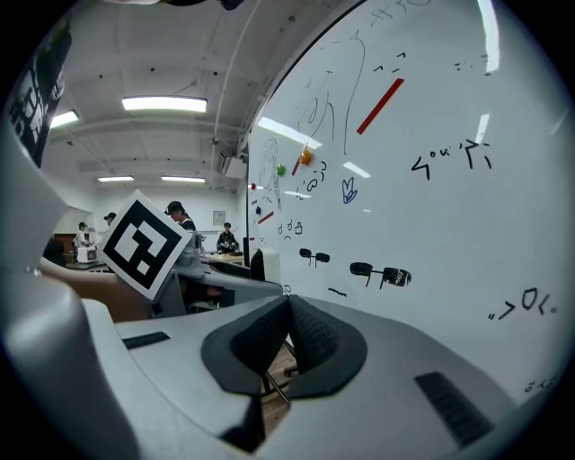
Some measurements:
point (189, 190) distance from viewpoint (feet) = 13
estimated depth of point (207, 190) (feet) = 14
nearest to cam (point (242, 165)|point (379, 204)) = point (379, 204)
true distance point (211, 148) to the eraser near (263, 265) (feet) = 13
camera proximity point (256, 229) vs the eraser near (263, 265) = eraser near (263, 265)
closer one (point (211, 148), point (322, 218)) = point (322, 218)
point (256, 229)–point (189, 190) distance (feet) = 16
